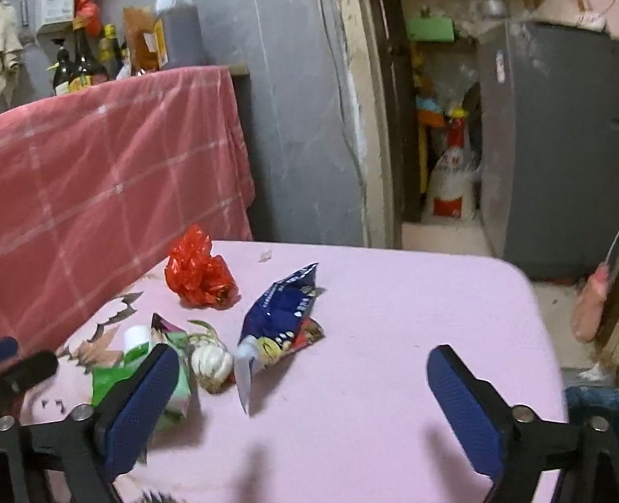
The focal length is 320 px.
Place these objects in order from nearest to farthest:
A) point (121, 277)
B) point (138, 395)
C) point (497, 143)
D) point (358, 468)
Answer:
point (138, 395) < point (358, 468) < point (121, 277) < point (497, 143)

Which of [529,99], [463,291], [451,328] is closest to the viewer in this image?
[451,328]

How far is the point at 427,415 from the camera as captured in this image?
0.530 ft

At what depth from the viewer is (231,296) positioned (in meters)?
0.297

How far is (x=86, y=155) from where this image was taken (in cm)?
28.8

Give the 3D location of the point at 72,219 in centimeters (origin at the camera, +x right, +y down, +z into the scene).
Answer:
(-26.9, -3.8, 28.3)

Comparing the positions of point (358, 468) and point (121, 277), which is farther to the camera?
point (121, 277)

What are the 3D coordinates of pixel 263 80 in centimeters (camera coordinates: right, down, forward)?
(-9.0, -34.5, 56.3)

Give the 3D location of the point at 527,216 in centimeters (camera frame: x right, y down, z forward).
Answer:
(68.0, -11.2, 80.4)

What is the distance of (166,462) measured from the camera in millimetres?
149

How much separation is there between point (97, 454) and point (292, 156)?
629 millimetres

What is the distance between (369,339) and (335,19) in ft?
1.760

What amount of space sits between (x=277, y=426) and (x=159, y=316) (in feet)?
0.428

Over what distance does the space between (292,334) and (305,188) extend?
47.2cm

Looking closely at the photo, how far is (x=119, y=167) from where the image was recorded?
335mm

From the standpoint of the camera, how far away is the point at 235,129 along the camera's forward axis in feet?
1.793

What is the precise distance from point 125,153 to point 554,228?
43.76 inches

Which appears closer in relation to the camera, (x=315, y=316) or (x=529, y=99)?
(x=315, y=316)

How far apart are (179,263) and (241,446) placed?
18.0cm

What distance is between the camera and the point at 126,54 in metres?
0.561

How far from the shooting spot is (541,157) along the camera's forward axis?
27.57 inches

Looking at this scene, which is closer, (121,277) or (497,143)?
(121,277)

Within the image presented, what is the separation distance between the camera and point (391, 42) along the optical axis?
1.051 m
